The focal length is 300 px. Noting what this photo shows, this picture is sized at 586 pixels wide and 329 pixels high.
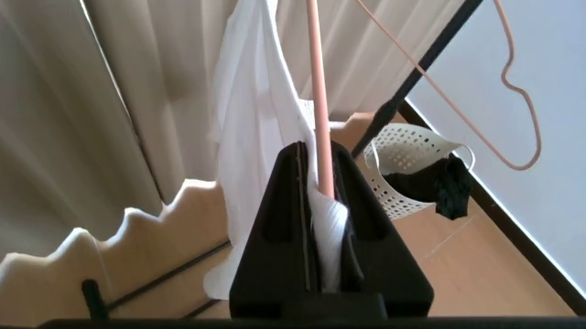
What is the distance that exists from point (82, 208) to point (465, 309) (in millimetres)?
1501

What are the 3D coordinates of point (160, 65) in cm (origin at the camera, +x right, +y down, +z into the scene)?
(-27.4, -21.3, 62.9)

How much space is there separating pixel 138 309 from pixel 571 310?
6.070 feet

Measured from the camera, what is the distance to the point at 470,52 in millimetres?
1272

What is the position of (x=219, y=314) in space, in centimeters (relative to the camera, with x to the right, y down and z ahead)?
(-25.0, 53.7, 105.3)

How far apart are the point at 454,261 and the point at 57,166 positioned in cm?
152.6

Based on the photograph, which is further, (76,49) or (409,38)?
(409,38)

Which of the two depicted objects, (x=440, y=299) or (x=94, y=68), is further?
(x=440, y=299)

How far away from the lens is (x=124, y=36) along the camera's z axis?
0.532m

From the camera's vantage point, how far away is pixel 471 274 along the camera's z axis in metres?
1.325

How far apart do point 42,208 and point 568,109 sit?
1.783 m

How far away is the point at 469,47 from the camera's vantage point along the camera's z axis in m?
1.266

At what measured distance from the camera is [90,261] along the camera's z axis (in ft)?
3.495

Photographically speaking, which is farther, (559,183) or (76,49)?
(559,183)

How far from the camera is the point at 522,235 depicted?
1.410 metres

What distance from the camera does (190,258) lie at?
1140 millimetres

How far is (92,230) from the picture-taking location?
1.048 meters

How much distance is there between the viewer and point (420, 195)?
3.910 ft

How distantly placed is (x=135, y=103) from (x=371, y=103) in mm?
1154

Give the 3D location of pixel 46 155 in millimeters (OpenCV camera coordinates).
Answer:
(-554, -21, 670)

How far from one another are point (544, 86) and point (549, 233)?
69.0 centimetres
